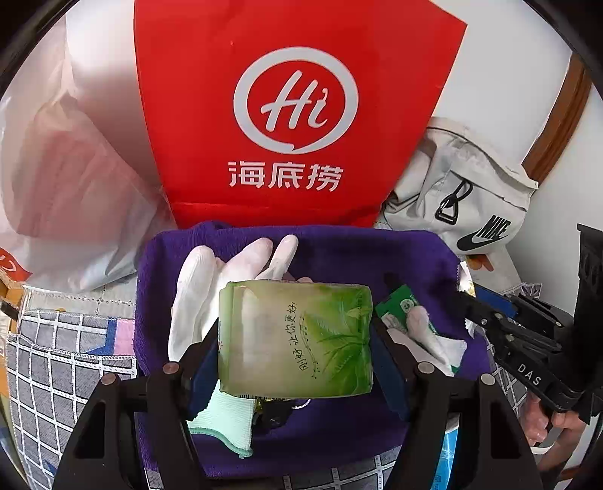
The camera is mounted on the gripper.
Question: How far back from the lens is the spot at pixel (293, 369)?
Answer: Around 0.095 m.

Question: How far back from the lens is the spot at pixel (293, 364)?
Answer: Around 0.095 m.

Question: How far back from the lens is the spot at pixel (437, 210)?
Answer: Around 0.243 m.

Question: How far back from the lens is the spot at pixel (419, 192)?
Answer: Around 0.246 m.

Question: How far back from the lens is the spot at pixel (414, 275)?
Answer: Around 0.254 m.

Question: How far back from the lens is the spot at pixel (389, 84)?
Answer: Around 0.117 m.

